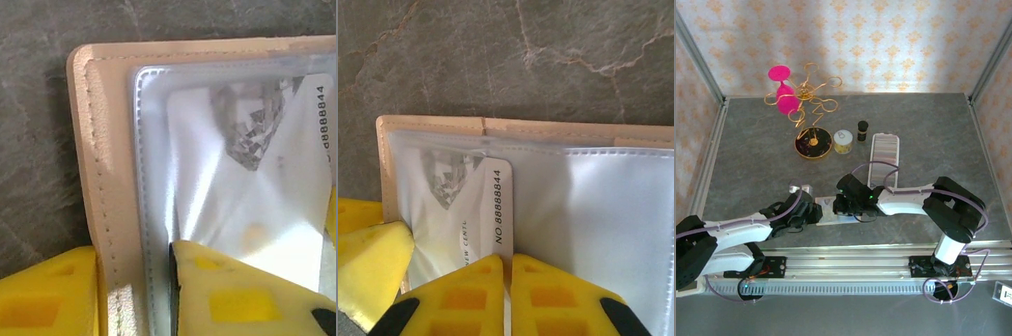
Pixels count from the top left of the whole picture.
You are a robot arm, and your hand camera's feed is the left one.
Where do I need to move, side to side and up and down, to be pointing at the cream-beige card holder at 94,156?
Answer: 0.4 inches left, 1.0 inches up.
What's the z-distance of the cream-beige card holder at 94,156 from the camera?
Answer: About 3.5 inches.
